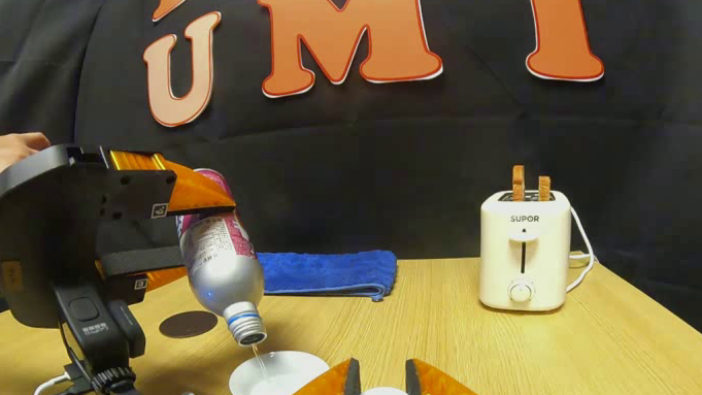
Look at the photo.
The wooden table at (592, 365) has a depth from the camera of twenty-two centimetres.
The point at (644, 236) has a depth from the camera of forty-five centimetres.
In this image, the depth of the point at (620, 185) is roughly forty-six centimetres.
